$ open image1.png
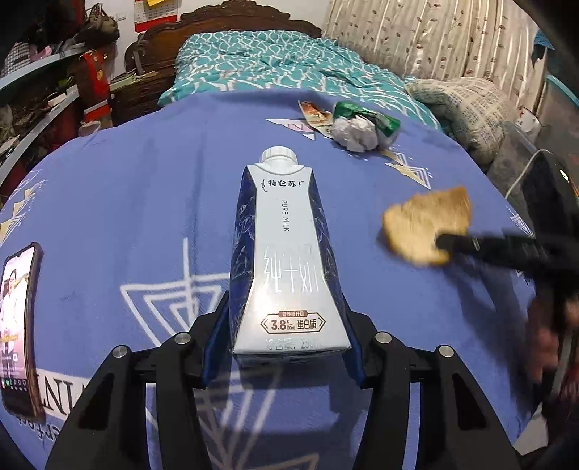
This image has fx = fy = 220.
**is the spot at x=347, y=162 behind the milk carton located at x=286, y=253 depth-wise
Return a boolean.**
true

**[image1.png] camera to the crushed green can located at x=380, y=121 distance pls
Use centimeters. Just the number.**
25.3

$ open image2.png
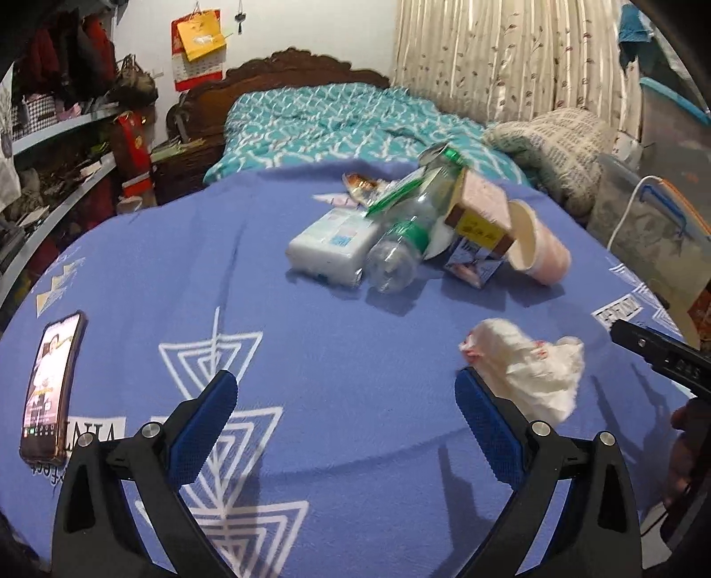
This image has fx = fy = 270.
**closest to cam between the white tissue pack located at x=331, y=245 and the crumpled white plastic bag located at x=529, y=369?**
crumpled white plastic bag

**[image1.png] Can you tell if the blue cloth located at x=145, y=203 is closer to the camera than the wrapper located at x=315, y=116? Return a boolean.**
true

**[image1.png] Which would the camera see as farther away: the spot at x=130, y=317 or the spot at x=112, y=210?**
spot at x=112, y=210

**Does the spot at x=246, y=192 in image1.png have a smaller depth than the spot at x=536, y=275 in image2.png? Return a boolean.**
true

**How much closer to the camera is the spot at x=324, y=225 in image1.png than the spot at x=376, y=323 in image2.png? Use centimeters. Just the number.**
9.7

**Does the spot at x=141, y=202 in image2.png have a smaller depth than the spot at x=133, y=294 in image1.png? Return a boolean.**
false

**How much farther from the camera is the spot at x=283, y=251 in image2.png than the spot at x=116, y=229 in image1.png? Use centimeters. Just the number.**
13.5

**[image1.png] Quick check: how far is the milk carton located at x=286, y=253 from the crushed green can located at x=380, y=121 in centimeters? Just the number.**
26.8

